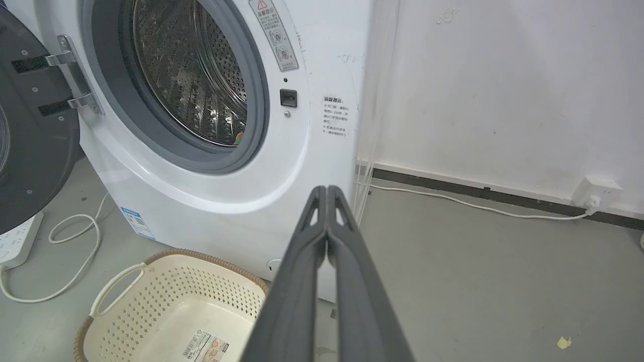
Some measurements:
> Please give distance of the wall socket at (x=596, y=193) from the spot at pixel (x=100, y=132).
1.323 meters
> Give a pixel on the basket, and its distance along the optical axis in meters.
(x=200, y=259), 0.515 meters
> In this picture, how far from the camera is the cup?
I don't see any cup in this image.
